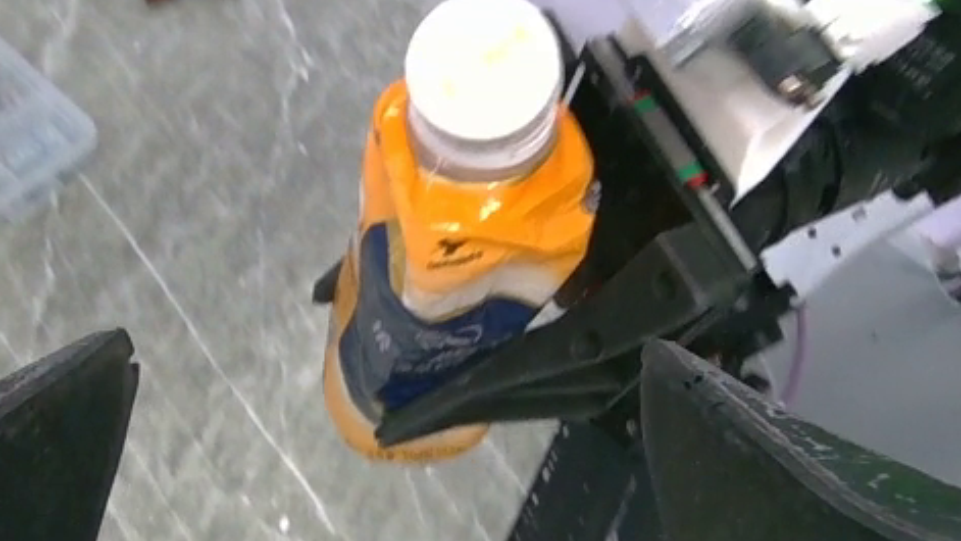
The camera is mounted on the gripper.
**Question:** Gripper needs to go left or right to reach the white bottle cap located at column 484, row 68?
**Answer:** I'd say right.

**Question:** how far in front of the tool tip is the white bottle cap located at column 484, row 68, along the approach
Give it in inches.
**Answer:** Something like 2 in.

